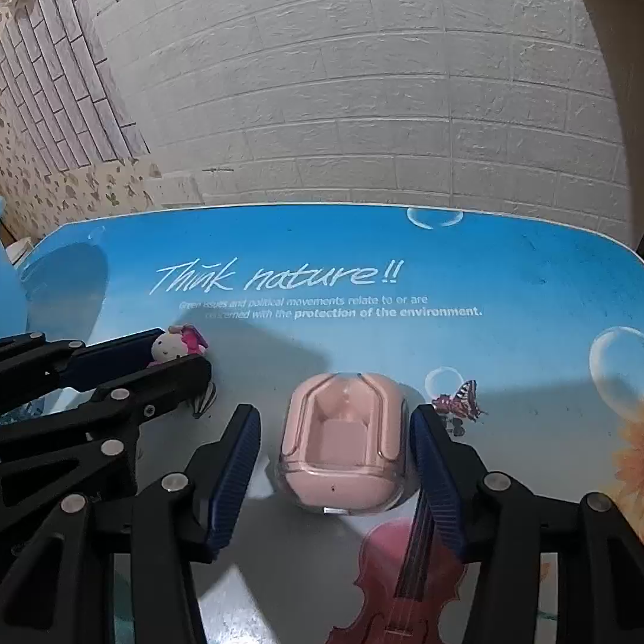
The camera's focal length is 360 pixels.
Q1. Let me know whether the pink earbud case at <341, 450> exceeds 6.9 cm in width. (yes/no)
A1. no

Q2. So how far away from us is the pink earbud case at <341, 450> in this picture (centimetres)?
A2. 10.2 cm

